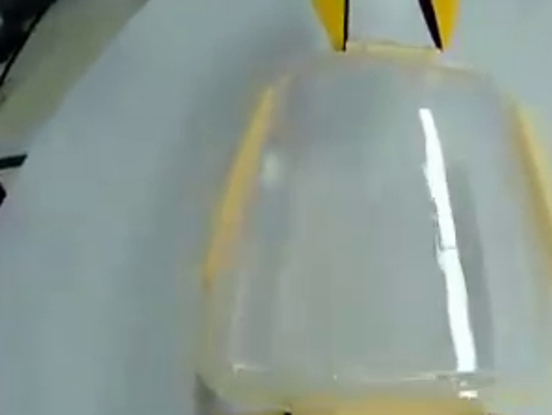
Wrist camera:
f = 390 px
What's the camera's distance to pixel (x=504, y=6) in mm?
453
How much greater is the camera distance to pixel (x=277, y=23) than to pixel (x=294, y=246) in mm?
197
Is pixel (x=112, y=322) in front of pixel (x=513, y=296), as seen from the camera? True or false?
False
